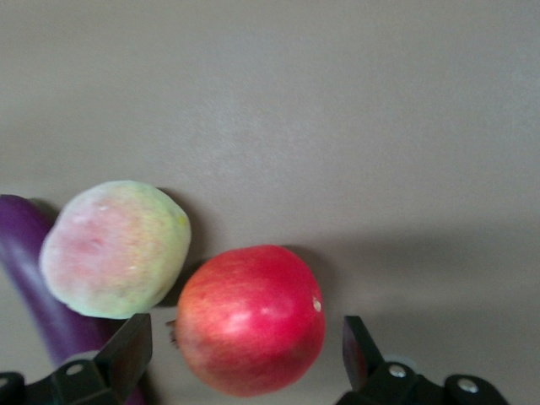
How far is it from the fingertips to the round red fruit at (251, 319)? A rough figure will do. ~22 mm.
